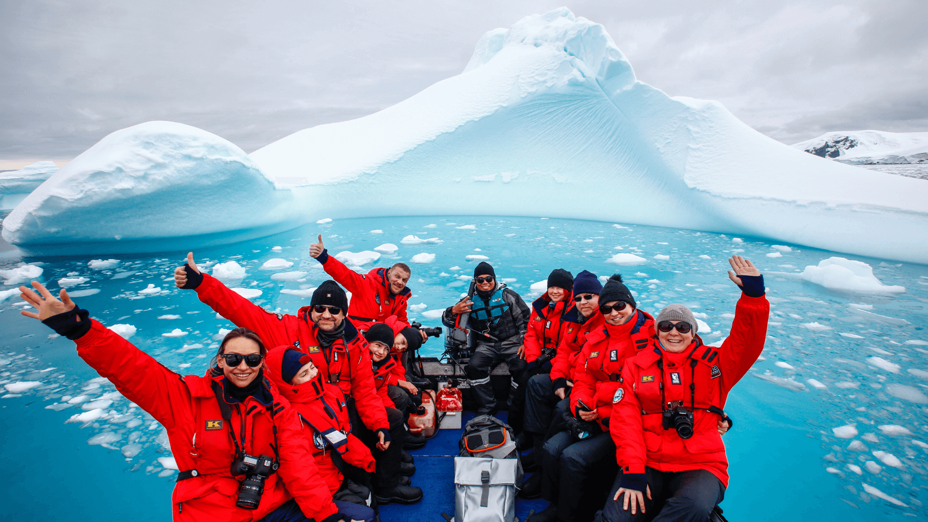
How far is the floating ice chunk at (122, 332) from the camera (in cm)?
413.3
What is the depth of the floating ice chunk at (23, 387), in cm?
314.8
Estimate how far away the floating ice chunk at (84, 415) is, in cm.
277.1
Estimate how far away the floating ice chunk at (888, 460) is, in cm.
237.7
